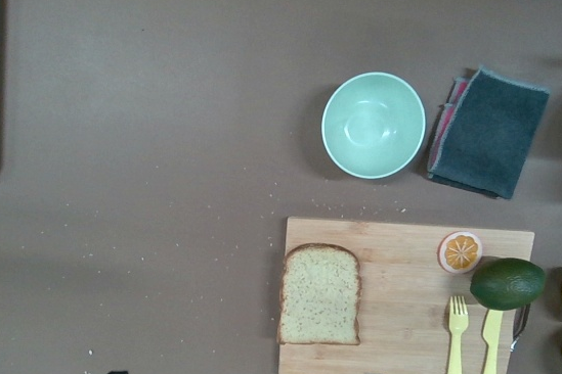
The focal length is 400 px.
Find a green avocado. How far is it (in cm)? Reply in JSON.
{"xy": [509, 283], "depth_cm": 47.5}
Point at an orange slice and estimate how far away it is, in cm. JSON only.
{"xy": [461, 248], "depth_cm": 52.3}
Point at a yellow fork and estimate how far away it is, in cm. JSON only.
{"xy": [459, 317], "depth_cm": 53.7}
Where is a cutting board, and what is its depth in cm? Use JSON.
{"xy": [408, 289], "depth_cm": 54.1}
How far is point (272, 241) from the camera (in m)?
0.55
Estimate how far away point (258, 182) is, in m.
0.53
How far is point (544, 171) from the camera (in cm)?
51.3
